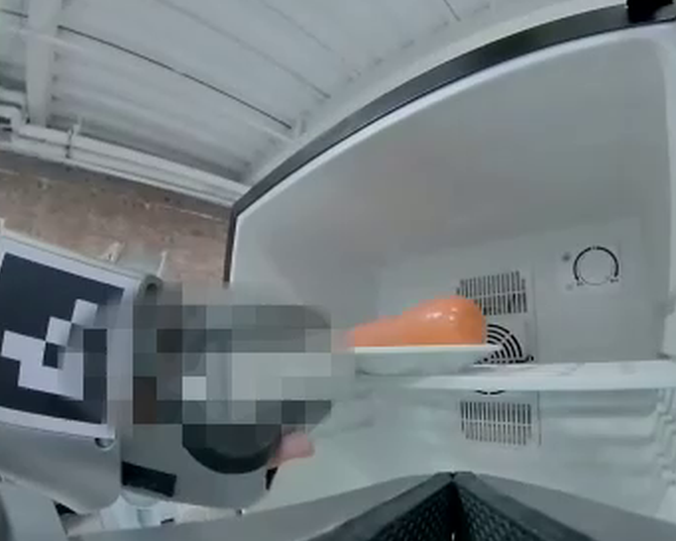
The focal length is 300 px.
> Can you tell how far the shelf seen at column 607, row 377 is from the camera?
3.3 inches
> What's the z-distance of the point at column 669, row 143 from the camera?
3.4 inches
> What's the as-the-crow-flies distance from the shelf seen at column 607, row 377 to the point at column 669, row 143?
4.9 inches
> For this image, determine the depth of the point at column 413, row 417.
13.8 inches
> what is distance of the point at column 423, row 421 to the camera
13.3 inches
